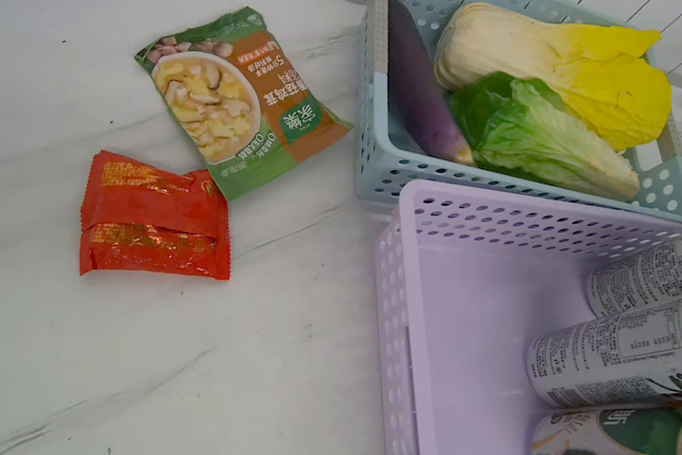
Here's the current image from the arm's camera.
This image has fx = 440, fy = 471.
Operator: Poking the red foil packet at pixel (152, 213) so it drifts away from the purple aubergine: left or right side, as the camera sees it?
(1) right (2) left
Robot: (1) right
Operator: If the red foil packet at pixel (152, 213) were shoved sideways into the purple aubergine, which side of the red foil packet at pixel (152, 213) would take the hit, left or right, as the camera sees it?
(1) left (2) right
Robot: (2) right
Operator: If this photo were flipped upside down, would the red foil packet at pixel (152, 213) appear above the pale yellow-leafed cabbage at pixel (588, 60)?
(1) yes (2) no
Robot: (1) yes
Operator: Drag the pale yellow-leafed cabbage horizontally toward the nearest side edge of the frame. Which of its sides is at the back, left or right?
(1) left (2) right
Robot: (1) left
